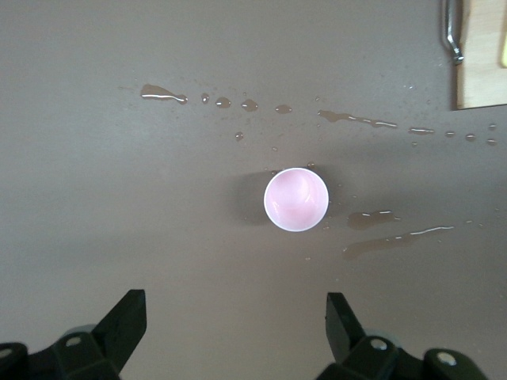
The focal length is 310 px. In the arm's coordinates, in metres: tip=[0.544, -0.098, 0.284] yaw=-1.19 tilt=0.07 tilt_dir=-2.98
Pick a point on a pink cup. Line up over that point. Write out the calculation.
Pink cup: pixel (296, 195)
Going straight down, the gripper lands at: (251, 205)
Error right in the picture ≈ 0.064 m
Error up in the picture ≈ 0.017 m
Picture right, in the arm's axes = (cos(yaw), sin(yaw)) = (cos(-1.19), sin(-1.19)) = (0.372, -0.928)
Picture up, in the arm's axes = (-sin(yaw), cos(yaw)) = (0.928, 0.372)
Move = error right × picture right + error up × picture up = 0.064 × (0.372, -0.928) + 0.017 × (0.928, 0.372) = (0.040, -0.053) m
New position = tip + move = (0.544, -0.098) + (0.040, -0.053) = (0.584, -0.151) m
Distance to move = √(0.040² + (-0.053)²) = 0.066 m
Lined up before moving (within 0.02 m)? 0.066 ≥ 0.02, so no
